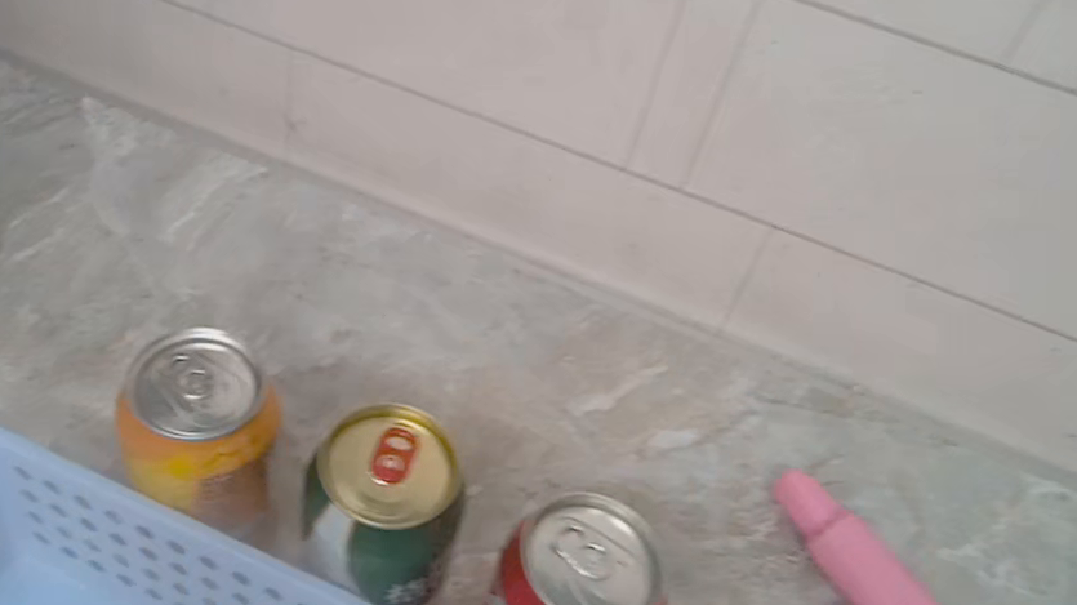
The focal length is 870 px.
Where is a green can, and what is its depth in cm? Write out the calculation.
Location: (383, 481)
Edge pixels: (304, 479), (457, 527)
Size in the image = √((457 − 304)² + (527 − 479)²) = 160 px
Physical size ≈ 6.0 cm
Distance from the camera = focal length × physical size ÷ size in the image = 870 × 6.0 ÷ 160 = 32.6 cm
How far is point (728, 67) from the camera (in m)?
0.472
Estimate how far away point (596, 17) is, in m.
0.478
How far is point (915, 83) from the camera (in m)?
0.448
